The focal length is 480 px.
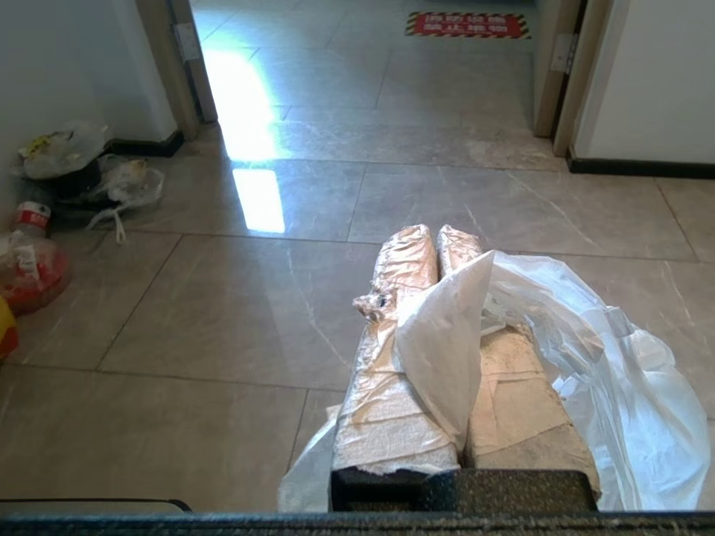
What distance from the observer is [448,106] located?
171.7 cm

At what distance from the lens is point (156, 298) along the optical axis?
1.07 meters

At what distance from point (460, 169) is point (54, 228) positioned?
1085 millimetres

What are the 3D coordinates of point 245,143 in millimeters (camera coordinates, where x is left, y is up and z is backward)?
(356, 397, -1567)

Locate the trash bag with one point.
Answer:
[583, 373]

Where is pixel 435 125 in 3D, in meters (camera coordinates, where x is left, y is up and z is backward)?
(-0.260, 0.479, -1.611)

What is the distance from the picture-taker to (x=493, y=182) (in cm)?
133.7

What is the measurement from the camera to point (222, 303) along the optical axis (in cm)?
104.4

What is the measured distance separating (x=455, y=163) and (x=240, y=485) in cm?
104.1

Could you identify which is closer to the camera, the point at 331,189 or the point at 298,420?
the point at 298,420

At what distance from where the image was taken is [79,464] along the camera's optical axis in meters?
0.80

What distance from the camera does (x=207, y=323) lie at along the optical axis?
100.6cm

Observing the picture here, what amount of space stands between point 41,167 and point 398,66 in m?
1.40

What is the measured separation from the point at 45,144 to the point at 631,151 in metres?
1.51

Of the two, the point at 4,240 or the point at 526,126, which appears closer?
the point at 4,240

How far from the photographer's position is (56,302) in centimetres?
107.6

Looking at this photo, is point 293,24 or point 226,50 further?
point 293,24

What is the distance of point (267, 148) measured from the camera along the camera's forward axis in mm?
1536
